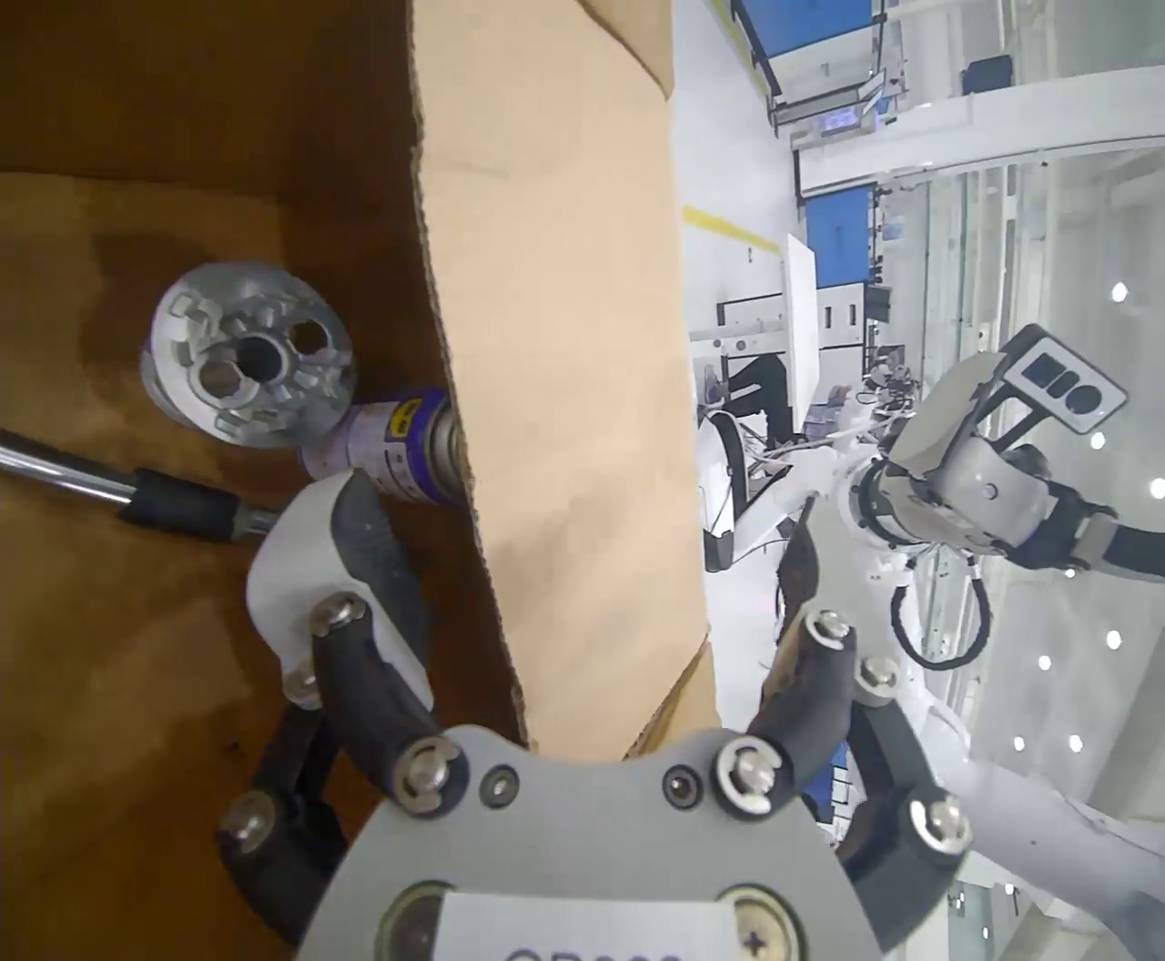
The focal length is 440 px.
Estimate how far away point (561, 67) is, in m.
0.101
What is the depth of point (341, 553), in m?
0.086
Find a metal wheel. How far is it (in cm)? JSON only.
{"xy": [245, 355], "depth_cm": 13.3}
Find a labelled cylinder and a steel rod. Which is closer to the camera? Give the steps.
Labelled cylinder: at (401, 440), depth ≈ 15.6 cm
Steel rod: at (126, 490), depth ≈ 13.5 cm
Depths: 13.5 < 15.6
Closer to the camera: steel rod
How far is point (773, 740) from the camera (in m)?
0.064
